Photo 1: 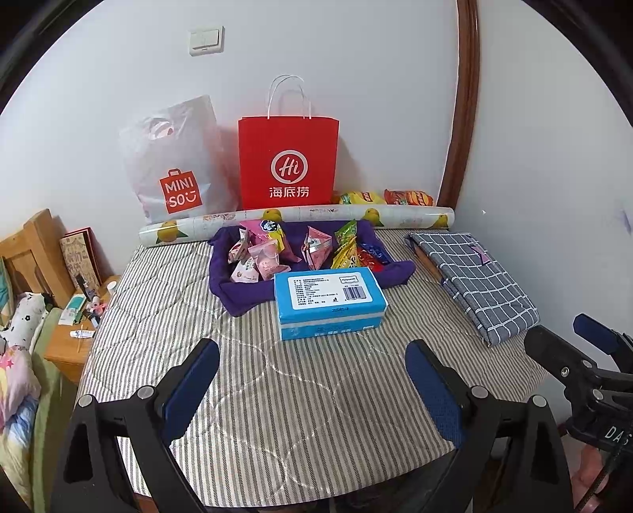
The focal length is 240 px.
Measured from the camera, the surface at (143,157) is 39.4 cm away.
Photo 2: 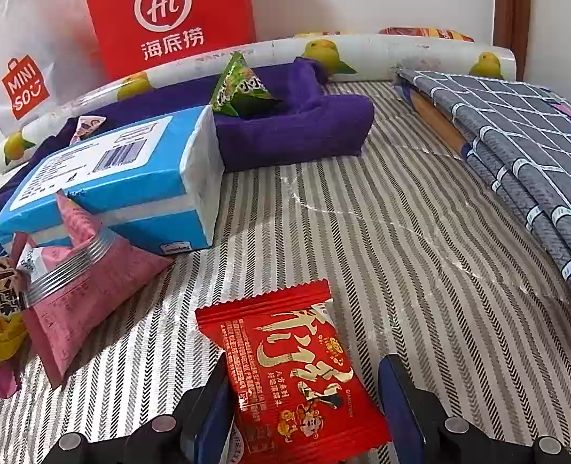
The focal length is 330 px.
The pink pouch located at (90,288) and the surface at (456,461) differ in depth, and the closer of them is the surface at (456,461).
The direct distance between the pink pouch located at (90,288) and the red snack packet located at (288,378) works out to 9.8 cm.
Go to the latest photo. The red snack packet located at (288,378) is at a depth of 9.6 cm.
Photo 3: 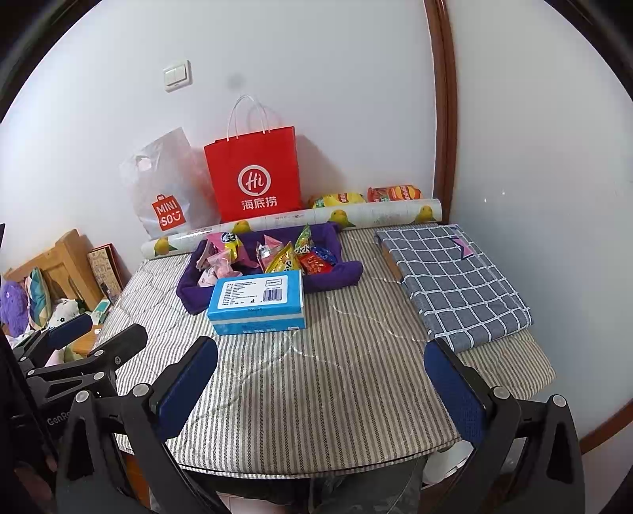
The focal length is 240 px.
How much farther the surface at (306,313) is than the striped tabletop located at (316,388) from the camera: 11.5 cm.
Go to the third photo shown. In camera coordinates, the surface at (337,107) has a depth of 58.9 cm.
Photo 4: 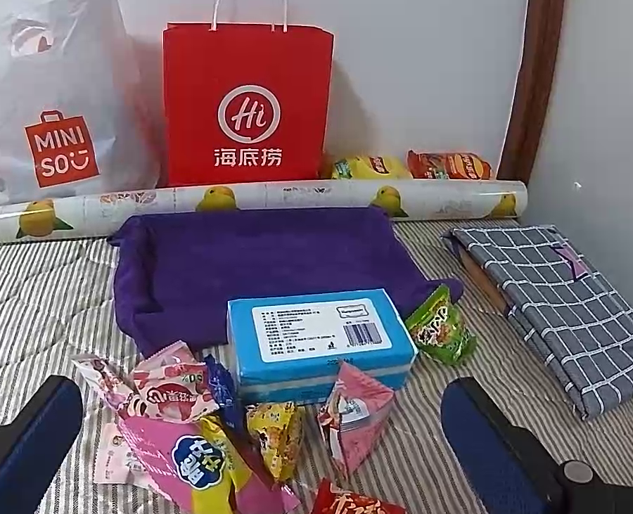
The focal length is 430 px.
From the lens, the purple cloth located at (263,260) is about 54.3 cm away.
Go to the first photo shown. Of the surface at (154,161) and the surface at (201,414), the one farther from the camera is the surface at (154,161).
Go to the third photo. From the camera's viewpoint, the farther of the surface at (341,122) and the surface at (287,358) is the surface at (341,122).
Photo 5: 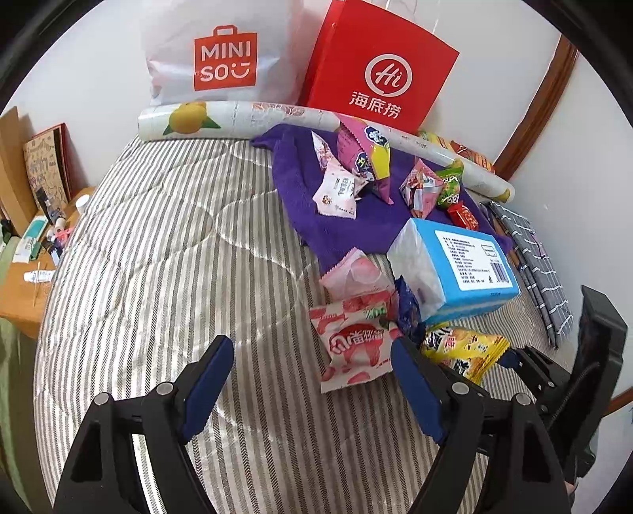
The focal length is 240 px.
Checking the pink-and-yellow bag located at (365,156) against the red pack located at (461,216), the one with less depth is the pink-and-yellow bag.
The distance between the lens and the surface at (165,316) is 15.9 cm.
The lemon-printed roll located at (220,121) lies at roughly 27.3 cm from the camera.
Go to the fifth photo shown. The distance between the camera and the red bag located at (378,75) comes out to 28.6 cm.
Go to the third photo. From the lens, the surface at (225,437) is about 24.3 cm away.
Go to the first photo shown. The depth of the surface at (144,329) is 32.9 cm.
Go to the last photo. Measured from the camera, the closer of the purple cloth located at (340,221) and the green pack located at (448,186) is the purple cloth.
